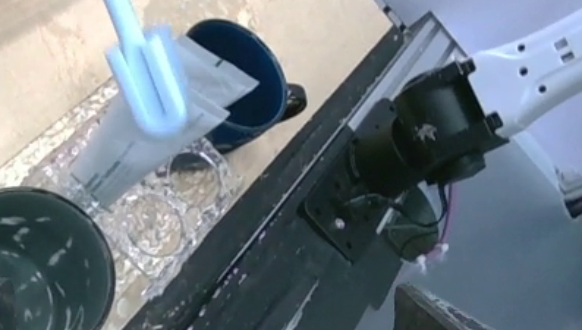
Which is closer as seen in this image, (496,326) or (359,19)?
(496,326)

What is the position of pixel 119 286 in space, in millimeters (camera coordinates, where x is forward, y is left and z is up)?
(420, 118, -83)

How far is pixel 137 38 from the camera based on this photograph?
167 mm

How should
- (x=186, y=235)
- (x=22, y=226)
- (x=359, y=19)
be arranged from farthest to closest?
(x=359, y=19) → (x=186, y=235) → (x=22, y=226)

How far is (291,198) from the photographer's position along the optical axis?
55.2 cm

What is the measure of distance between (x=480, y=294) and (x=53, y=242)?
0.451 meters

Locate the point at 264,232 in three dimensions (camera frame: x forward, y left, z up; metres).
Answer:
(0.518, 0.023, -0.056)

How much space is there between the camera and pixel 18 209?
1.060 feet

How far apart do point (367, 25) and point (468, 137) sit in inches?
10.95

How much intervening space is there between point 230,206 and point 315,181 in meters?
0.100

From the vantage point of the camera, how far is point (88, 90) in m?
0.470

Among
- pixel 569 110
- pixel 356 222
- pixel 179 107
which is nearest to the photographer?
pixel 179 107

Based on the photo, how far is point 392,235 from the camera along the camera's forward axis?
0.601 meters

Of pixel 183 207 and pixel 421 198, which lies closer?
pixel 183 207

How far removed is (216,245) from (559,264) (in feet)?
1.535

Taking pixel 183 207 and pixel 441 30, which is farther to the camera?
pixel 441 30

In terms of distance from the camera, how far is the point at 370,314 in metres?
0.546

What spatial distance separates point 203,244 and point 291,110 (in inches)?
4.95

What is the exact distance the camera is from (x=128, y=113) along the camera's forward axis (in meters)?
0.306

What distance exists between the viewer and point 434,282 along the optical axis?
24.15 inches

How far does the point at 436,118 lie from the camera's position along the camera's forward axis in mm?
510

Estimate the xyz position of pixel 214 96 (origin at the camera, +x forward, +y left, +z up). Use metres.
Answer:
(0.345, 0.042, 0.037)

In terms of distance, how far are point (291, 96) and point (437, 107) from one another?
0.383ft
